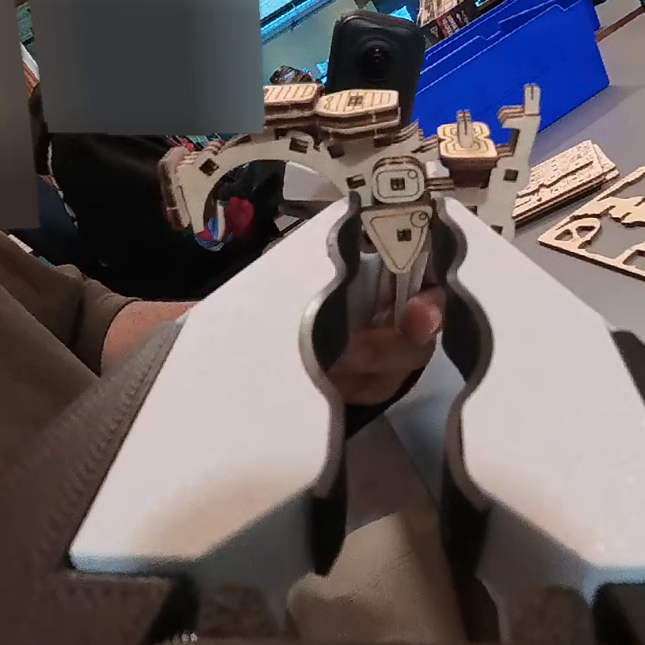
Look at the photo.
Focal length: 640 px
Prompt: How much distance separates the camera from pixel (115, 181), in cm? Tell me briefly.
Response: From the lens, pixel (115, 181) is about 103.2 cm away.

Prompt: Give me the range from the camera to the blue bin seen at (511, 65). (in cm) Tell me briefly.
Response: The blue bin seen at (511, 65) has a depth from the camera of 58.9 cm.

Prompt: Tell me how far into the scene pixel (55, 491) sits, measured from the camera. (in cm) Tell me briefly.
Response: From the lens, pixel (55, 491) is about 7.6 cm away.

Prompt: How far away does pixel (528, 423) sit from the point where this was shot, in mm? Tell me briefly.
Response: From the lens, pixel (528, 423) is about 77 mm away.

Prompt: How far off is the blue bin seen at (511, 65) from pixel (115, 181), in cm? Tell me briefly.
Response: The distance separating pixel (115, 181) and the blue bin seen at (511, 65) is roughly 67.2 cm.

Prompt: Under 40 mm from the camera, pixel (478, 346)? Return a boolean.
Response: False

